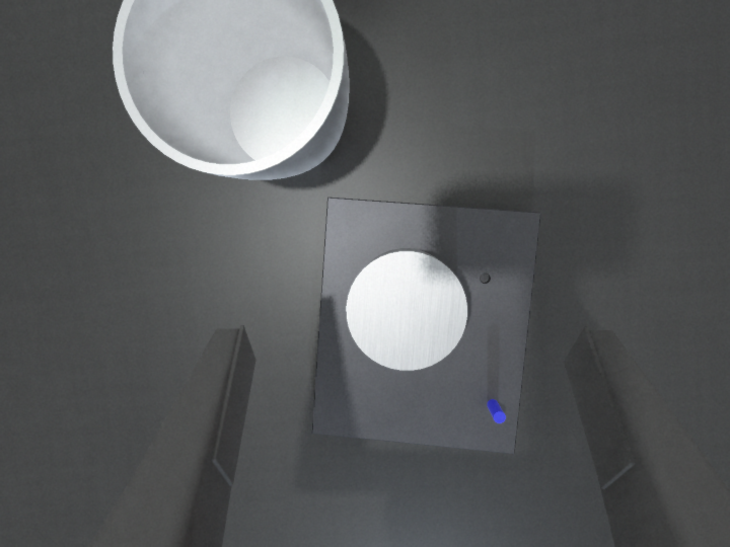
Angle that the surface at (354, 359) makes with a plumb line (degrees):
90
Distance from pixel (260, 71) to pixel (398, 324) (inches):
4.9
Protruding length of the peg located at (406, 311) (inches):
1.1
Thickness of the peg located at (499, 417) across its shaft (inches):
0.2
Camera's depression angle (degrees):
83
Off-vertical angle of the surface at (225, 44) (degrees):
8
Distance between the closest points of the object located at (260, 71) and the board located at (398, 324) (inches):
0.5
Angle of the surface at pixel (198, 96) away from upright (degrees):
8
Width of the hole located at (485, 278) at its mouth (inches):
0.2
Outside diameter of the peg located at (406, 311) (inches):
1.7
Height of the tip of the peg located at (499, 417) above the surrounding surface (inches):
0.5
